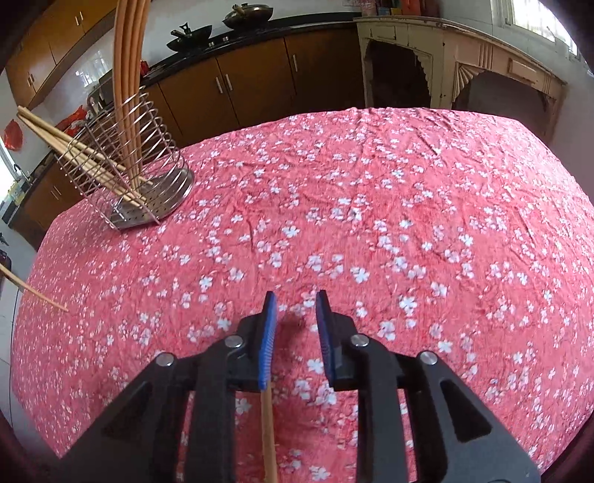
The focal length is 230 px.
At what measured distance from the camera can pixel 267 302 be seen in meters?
0.109

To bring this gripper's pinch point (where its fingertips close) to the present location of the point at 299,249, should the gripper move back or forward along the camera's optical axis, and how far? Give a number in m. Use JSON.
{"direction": "forward", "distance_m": 0.038}

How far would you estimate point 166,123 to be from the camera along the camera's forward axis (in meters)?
1.121

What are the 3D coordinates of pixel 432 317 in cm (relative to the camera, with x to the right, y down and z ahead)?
(8.5, 4.7, 11.9)

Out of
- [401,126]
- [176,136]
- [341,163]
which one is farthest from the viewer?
[176,136]

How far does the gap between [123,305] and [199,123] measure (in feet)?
4.446

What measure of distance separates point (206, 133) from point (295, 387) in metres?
1.480

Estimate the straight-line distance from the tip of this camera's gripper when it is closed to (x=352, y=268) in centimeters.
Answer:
4.7

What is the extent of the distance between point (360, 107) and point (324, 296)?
1455 mm

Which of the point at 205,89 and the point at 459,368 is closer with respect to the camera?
the point at 459,368

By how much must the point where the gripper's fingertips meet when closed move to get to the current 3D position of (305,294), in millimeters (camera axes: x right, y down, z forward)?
(5, -3, 17)

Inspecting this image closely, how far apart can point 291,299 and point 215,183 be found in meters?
0.164

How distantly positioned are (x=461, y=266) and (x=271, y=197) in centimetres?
17.0

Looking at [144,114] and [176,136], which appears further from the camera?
[176,136]

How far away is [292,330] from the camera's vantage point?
13.3 cm

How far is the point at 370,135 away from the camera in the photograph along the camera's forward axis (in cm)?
24.4

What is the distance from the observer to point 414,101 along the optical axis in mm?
756

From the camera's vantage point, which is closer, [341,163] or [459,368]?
[459,368]

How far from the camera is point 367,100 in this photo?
1.081m

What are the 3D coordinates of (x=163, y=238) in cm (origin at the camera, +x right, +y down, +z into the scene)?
(-13.4, -0.4, 20.2)

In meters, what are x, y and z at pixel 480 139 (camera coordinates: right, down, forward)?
(0.265, -0.149, 0.223)

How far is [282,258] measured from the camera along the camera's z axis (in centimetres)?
16.5

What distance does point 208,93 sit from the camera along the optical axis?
1.033m

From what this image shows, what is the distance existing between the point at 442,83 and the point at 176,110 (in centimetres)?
135.0

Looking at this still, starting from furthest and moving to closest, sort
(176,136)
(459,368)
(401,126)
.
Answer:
1. (176,136)
2. (401,126)
3. (459,368)

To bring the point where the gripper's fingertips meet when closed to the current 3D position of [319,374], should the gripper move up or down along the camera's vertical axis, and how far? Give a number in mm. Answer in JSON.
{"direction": "down", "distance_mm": 39}

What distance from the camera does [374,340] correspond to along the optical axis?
0.253 ft
